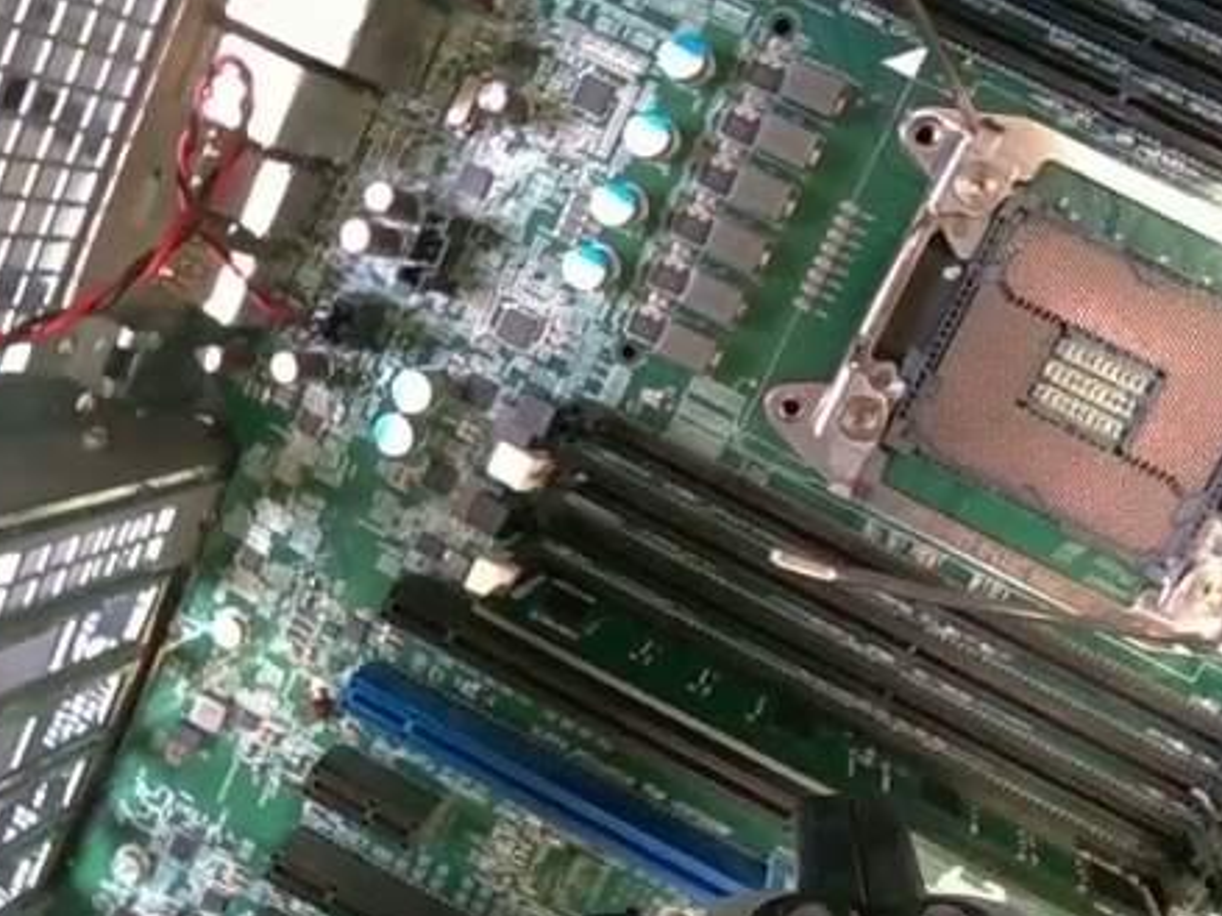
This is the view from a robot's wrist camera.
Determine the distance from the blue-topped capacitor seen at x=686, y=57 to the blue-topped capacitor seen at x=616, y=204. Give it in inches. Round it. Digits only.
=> 1
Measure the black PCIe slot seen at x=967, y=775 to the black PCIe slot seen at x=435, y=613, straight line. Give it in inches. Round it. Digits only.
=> 4
